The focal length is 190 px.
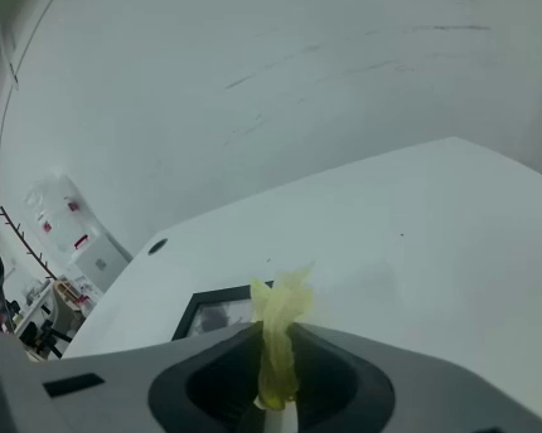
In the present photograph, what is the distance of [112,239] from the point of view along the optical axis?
109.1 centimetres

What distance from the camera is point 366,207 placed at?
0.251m

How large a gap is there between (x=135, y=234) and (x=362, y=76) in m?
1.341

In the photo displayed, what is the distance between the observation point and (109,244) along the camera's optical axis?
3.468ft

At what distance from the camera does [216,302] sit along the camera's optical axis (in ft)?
0.668

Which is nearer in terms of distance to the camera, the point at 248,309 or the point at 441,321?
the point at 441,321

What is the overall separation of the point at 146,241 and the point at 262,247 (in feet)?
3.445

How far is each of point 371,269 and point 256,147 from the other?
60.0 centimetres

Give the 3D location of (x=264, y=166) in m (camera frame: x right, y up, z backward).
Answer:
(-0.027, 0.186, -0.698)

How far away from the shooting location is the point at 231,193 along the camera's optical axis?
2.550 ft

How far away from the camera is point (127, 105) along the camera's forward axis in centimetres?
62.8

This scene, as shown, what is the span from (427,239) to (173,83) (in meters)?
0.837

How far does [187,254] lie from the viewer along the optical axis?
368 mm

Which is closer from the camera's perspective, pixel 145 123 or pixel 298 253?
pixel 298 253

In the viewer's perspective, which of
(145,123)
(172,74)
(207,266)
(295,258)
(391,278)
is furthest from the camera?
(145,123)

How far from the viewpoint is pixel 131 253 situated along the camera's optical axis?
1.129m

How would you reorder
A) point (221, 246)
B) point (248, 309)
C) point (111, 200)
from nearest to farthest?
point (248, 309) < point (221, 246) < point (111, 200)

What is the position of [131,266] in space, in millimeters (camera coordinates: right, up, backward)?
(-396, -137, -465)

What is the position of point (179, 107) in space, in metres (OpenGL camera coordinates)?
(-0.341, 0.404, -0.621)

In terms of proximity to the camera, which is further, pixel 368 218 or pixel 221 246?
pixel 221 246

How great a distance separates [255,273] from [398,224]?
0.618ft

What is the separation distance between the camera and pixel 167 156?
0.731 metres

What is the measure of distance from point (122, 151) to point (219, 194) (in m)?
0.519
